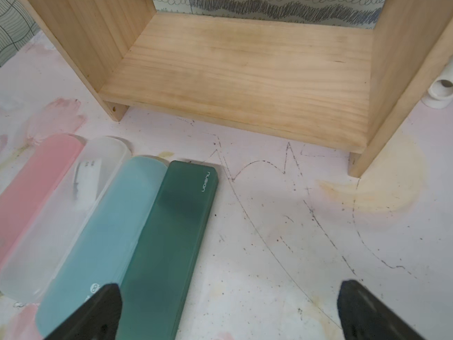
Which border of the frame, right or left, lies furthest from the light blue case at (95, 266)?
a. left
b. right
b

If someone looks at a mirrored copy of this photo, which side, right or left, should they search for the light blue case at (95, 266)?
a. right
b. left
a

